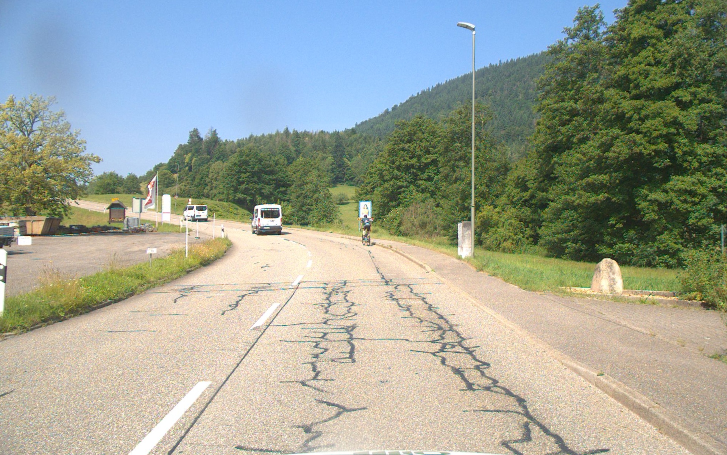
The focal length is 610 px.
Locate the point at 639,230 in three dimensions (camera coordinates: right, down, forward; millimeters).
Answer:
(18909, 459, 42780)

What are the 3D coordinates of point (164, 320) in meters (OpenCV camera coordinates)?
(-3.34, 1.51, 9.97)

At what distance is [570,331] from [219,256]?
67.4 feet

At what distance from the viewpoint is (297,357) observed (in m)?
6.89

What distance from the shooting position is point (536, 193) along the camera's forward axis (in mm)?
60598

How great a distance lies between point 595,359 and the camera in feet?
20.5

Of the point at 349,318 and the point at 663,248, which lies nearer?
the point at 349,318

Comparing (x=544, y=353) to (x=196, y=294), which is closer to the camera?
(x=544, y=353)

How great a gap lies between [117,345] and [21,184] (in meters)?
45.3

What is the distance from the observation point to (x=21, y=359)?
7.24 m

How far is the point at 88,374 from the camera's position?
6423 mm

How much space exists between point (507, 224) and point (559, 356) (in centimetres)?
5768

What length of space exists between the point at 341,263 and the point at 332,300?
9.58m

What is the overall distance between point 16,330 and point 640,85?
40758 mm

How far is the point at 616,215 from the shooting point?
4300 centimetres

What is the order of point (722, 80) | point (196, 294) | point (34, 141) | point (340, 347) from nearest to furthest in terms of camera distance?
1. point (340, 347)
2. point (196, 294)
3. point (722, 80)
4. point (34, 141)

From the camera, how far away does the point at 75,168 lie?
47.8 m

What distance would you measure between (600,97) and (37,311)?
4300 centimetres

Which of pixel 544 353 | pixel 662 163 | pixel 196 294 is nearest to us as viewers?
pixel 544 353

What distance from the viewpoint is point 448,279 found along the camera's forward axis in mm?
14976

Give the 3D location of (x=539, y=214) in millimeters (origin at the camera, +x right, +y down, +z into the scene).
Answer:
(17065, -918, 61256)

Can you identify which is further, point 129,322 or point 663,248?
point 663,248

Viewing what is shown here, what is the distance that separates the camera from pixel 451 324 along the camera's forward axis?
896cm
